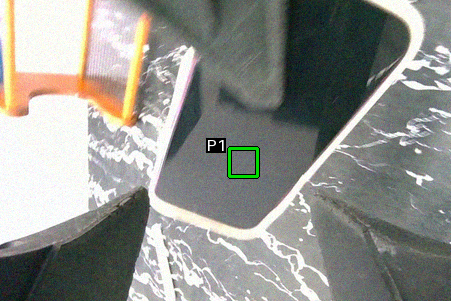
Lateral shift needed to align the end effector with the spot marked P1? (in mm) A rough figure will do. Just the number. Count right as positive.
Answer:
+7
